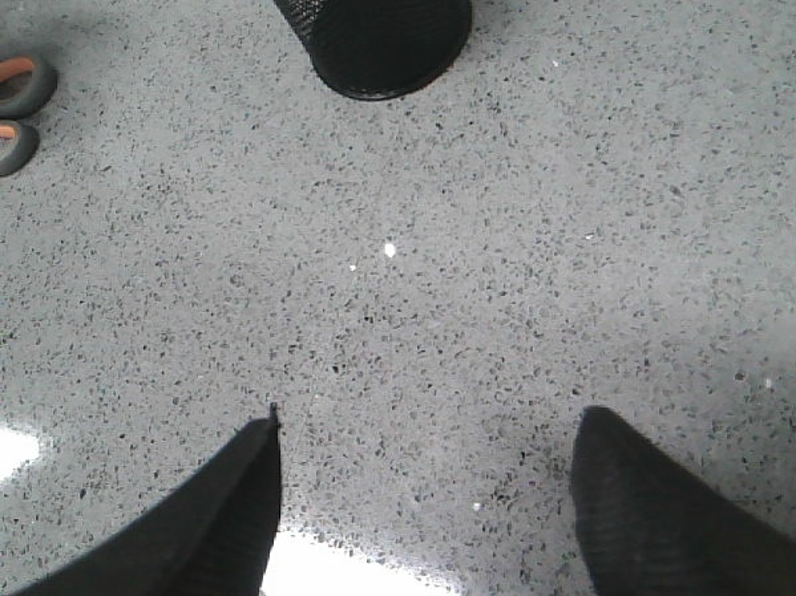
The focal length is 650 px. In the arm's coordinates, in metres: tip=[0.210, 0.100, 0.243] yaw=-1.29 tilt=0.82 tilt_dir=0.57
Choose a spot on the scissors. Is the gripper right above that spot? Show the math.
Scissors: pixel (28, 98)
Spot straight below the gripper: (540, 512)
Offset right in the picture ~ -0.258 m
Offset up in the picture ~ 0.231 m
Picture right, in the arm's axes = (cos(yaw), sin(yaw)) = (cos(-1.29), sin(-1.29)) = (0.277, -0.961)
Picture up, in the arm's axes = (-sin(yaw), cos(yaw)) = (0.961, 0.277)
Move = offset right * picture right + offset up * picture up = -0.258 * (0.277, -0.961) + 0.231 * (0.961, 0.277) = (0.151, 0.312) m
Target = tip + move = (0.210, 0.100) + (0.151, 0.312) = (0.361, 0.412) m
Length of the move = sqrt(0.151**2 + 0.312**2) = 0.347 m
Lined up (within 0.02 m)? 0.347 >= 0.02, so no
